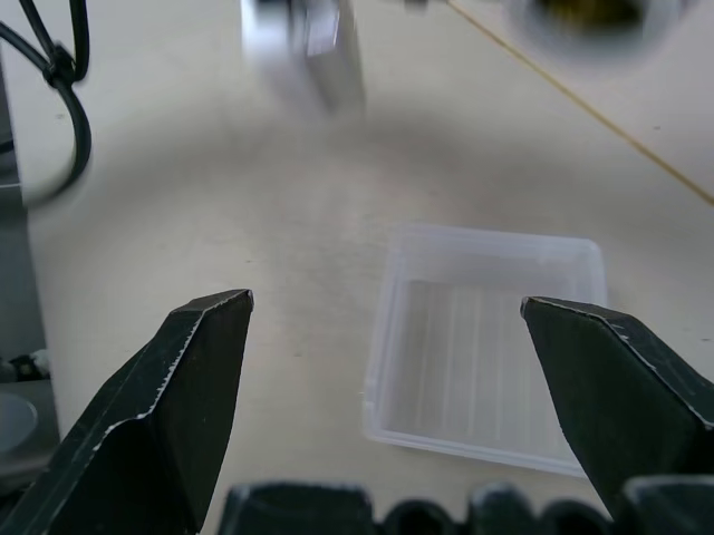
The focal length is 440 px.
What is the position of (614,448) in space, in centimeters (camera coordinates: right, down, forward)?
(4.3, 3.0, 7.1)

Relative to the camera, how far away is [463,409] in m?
0.219

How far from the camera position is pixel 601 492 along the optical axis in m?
0.074

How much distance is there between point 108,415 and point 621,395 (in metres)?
0.076

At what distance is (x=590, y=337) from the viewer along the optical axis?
0.077 metres

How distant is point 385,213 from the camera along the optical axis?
290mm

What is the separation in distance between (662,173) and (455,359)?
191mm

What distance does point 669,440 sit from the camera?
0.200 ft

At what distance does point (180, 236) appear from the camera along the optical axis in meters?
0.295

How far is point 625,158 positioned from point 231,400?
31.0 centimetres

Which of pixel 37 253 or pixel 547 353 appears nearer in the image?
pixel 547 353

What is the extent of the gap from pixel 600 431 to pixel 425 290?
0.603ft

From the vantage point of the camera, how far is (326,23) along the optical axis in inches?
4.48

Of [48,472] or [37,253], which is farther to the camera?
[37,253]

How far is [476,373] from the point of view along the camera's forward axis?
229 millimetres

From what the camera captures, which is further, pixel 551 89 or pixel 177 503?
pixel 551 89

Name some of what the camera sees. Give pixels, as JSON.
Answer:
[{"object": "box", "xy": [491, 344]}]

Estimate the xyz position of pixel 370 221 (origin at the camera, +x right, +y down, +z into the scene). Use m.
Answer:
(0.013, -0.030, 0.288)
